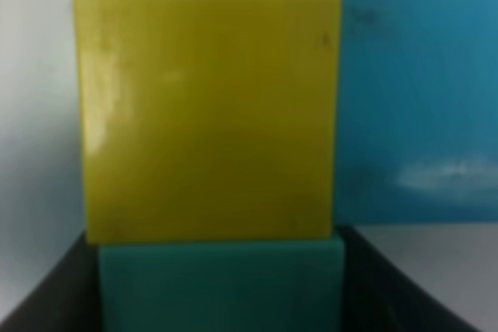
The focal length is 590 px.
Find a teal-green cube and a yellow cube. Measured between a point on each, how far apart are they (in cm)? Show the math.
Teal-green cube: pixel (220, 289), depth ~ 9.9 cm
Yellow cube: pixel (207, 114), depth ~ 9.3 cm
Gap across the image ~ 3.0 cm
Depth gap = 9.9 - 9.3 = 0.6 cm
Straight-line distance = sqrt(gap across the image**2 + depth gap**2) = sqrt(3.0**2 + 0.6**2) = 3.1 cm
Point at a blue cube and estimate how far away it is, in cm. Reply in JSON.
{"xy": [416, 100], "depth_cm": 9.4}
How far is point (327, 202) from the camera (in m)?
0.096
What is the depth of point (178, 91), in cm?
9.2
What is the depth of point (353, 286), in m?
0.103
